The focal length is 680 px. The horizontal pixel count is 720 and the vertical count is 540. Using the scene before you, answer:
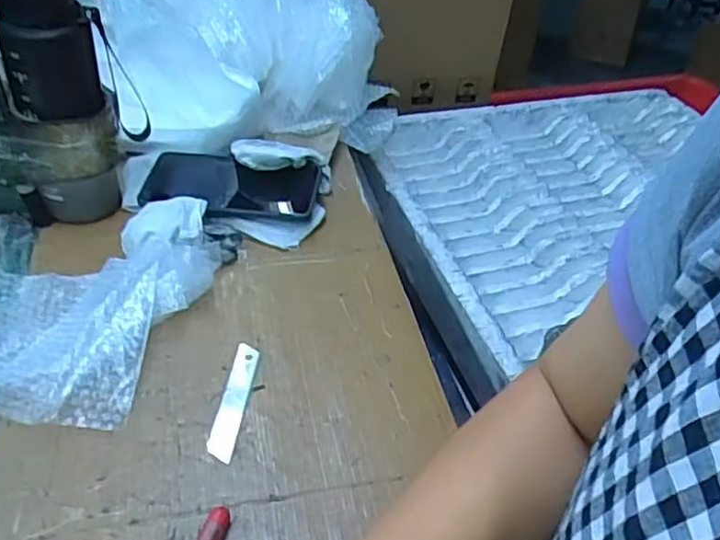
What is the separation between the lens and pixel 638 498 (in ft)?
0.69

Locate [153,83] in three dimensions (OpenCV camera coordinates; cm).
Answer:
(-19.6, -17.7, 65.3)

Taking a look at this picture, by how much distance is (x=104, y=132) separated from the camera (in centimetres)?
60.2

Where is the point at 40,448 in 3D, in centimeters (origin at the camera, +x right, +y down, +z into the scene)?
(-20.7, 11.6, 44.9)

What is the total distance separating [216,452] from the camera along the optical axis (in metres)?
0.46

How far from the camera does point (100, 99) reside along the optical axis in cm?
59.1

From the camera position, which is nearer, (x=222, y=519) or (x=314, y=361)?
(x=222, y=519)

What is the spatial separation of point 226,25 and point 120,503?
1.738ft

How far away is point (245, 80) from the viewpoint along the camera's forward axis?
748mm

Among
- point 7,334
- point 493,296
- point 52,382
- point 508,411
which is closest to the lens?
point 508,411

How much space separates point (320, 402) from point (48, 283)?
0.25 m

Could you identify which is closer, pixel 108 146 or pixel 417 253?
pixel 108 146

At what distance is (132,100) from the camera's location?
26.02 inches

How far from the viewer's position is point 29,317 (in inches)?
21.04

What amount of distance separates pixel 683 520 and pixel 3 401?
437 mm

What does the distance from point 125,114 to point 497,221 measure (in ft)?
1.45

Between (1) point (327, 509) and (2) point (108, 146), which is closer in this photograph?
(1) point (327, 509)

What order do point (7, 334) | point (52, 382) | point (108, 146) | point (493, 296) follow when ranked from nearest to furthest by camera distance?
point (52, 382) → point (7, 334) → point (108, 146) → point (493, 296)

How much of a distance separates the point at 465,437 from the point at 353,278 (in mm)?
244

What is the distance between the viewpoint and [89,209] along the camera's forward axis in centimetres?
64.6

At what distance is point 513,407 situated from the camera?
39.4 centimetres

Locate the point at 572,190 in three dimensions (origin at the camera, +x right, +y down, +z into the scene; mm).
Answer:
(291, -108, 913)

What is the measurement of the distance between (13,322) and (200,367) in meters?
0.15
